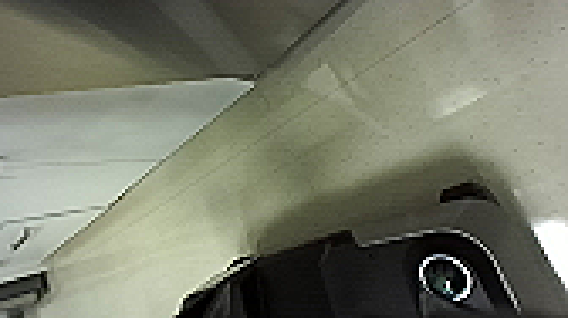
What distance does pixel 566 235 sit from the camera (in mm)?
510

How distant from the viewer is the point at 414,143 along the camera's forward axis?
65.9 centimetres

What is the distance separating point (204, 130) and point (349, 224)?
0.601 m

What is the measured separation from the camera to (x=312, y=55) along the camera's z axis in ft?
2.593

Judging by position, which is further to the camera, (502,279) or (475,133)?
(475,133)

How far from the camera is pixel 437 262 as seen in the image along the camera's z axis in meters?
0.358

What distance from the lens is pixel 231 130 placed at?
3.215 feet

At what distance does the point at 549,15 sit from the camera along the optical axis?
0.525 m

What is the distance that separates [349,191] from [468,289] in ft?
1.357

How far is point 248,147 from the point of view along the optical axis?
938 millimetres

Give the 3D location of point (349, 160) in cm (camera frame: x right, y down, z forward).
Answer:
(16.2, 0.4, 74.6)

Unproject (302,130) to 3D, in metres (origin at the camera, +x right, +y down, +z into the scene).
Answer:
(0.052, -0.077, 0.818)

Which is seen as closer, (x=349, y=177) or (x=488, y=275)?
(x=488, y=275)

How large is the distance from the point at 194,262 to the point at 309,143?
66.2cm

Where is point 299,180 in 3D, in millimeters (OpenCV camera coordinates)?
(43, 60, 831)

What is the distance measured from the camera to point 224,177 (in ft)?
3.308

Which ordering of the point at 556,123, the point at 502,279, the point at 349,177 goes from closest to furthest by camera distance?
the point at 502,279
the point at 556,123
the point at 349,177

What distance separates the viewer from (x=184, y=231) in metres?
1.162

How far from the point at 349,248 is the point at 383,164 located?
304mm

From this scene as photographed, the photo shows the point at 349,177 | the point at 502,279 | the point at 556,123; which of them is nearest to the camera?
the point at 502,279

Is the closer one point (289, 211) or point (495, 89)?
point (495, 89)

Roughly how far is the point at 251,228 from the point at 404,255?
60.8 centimetres

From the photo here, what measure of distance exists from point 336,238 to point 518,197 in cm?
33.9
